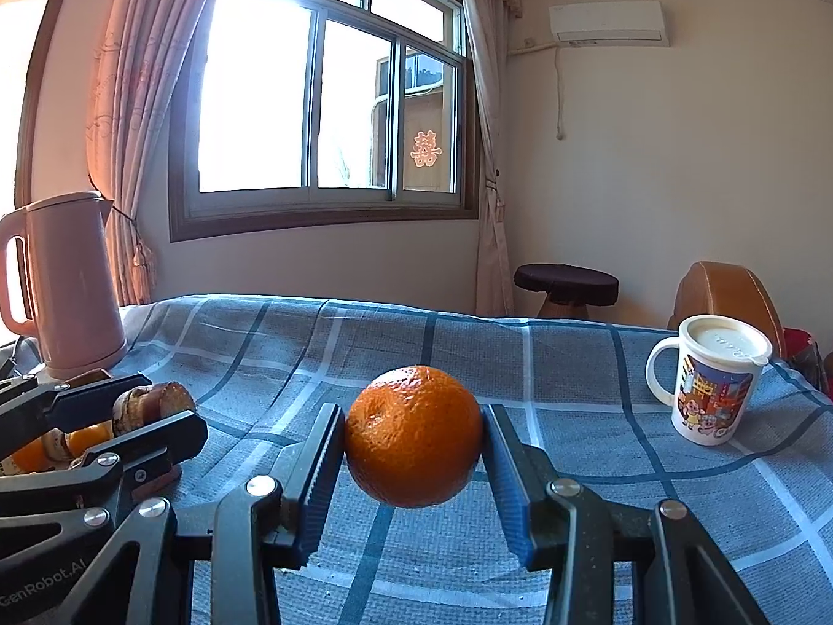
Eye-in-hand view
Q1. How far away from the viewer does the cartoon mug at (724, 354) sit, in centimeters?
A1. 23.0 centimeters

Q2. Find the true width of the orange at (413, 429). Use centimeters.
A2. 4.1 centimeters

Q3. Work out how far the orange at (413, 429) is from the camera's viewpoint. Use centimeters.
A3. 10.2 centimeters

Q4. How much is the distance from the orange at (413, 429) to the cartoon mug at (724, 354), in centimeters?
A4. 29.0 centimeters

